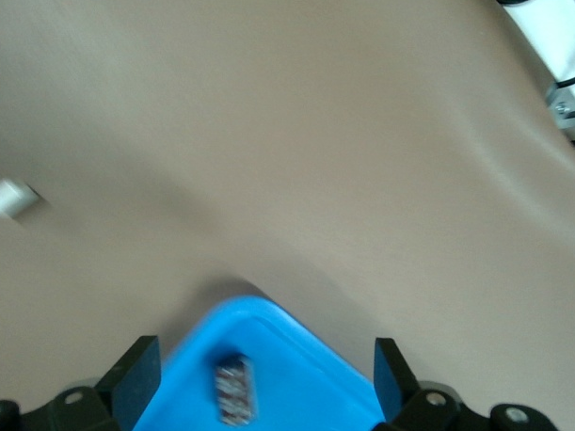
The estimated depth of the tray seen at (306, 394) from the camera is 31.7 cm.
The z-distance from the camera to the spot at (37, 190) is 26.0 cm.
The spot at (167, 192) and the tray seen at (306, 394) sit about 20.9 cm from each other.
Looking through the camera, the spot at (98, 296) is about 27.5 cm away.
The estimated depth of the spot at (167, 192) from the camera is 28.0 cm.
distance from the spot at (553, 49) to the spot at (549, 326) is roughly 27.3 cm
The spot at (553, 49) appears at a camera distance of 33.5 cm.
